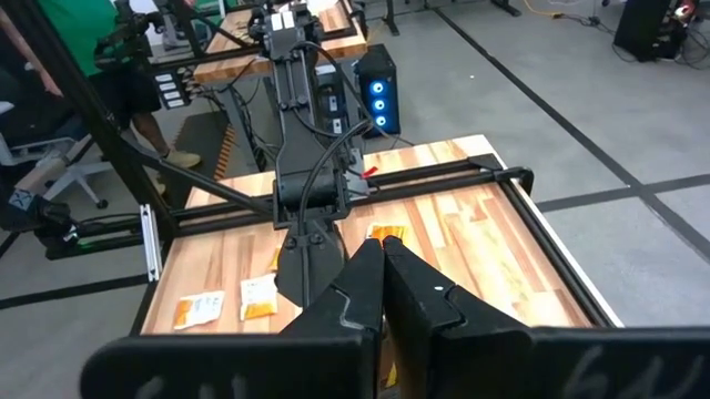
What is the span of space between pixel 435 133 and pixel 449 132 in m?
0.097

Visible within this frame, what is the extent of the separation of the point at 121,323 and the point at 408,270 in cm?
198.9

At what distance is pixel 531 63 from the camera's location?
3.075 m

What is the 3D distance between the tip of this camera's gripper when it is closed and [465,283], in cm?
55.0

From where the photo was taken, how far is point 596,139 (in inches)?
86.26

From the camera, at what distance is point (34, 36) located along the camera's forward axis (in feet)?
1.659

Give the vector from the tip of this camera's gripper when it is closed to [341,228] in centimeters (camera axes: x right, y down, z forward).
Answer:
(-3.5, 5.0, 64.0)

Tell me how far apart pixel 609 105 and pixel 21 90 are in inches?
143.87

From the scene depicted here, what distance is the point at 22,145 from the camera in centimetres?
202.4

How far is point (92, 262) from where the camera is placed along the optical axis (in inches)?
78.06

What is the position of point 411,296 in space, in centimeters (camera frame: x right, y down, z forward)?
(1.1, 2.0, 7.1)

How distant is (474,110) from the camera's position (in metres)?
2.625

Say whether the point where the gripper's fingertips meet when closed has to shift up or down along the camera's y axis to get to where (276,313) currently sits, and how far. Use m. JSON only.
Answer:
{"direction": "down", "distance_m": 0.183}

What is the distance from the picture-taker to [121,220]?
830 mm

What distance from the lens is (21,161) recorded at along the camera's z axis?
6.777 feet

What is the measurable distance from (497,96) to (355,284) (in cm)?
297.7

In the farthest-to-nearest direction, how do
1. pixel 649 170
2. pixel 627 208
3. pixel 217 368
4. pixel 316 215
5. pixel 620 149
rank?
pixel 620 149 > pixel 649 170 > pixel 627 208 > pixel 316 215 > pixel 217 368

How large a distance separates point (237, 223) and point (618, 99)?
2.804 meters

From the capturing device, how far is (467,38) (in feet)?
12.208

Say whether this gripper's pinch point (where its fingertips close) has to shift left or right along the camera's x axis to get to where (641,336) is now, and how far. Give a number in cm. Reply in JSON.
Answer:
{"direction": "right", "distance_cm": 1.8}

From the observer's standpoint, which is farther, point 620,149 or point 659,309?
point 620,149

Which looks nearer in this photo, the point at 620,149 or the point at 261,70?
the point at 261,70

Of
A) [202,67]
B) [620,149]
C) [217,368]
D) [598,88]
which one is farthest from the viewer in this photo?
[598,88]

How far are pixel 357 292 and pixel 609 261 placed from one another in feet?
6.132

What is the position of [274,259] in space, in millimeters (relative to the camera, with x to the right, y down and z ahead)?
(-153, 126, 708)

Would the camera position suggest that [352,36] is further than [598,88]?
No

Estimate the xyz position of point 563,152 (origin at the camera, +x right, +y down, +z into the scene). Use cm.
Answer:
(125.8, -26.0, 214.5)
